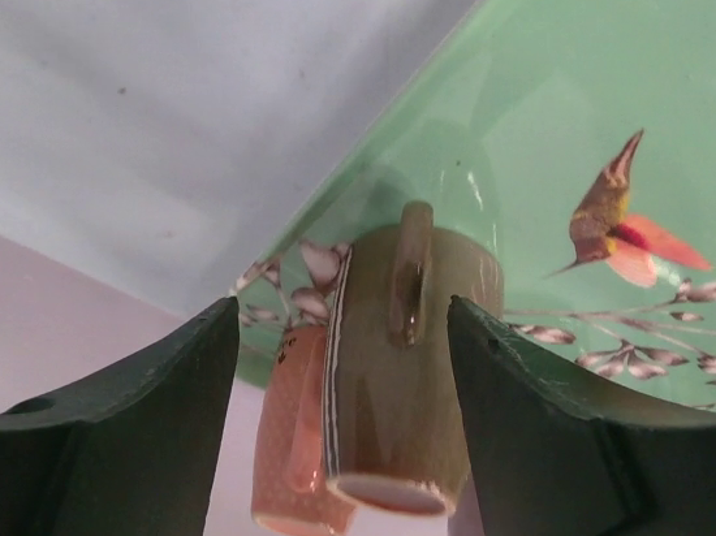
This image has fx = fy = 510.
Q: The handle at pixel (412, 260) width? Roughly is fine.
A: 0.01 m
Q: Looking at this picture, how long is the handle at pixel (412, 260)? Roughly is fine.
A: 0.05 m
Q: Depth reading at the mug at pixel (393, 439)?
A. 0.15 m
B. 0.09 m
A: A. 0.15 m
